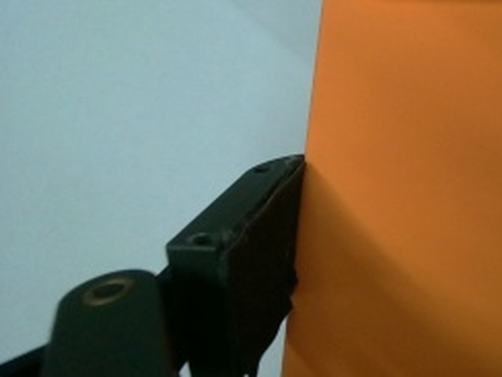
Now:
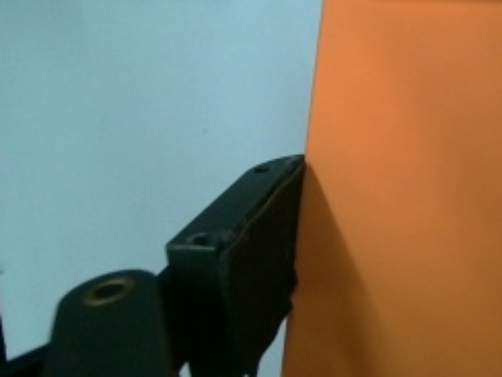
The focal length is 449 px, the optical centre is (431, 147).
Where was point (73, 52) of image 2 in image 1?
out of view
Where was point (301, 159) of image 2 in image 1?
on the gripper
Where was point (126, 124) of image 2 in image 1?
out of view
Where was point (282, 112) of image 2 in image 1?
out of view
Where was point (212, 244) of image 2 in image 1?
on the gripper
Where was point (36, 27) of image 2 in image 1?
out of view
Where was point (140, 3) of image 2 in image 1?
out of view
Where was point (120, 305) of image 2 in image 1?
on the gripper
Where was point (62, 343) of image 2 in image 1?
on the gripper
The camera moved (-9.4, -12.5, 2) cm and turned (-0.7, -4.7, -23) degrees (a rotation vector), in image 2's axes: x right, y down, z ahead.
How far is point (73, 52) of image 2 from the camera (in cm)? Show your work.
In image 1: out of view, so can't triangulate
Depth by eye ≈ 19.0 cm
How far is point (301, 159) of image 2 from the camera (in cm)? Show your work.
In image 1: it moves with the camera, so can't triangulate
Depth by eye ≈ 8.6 cm
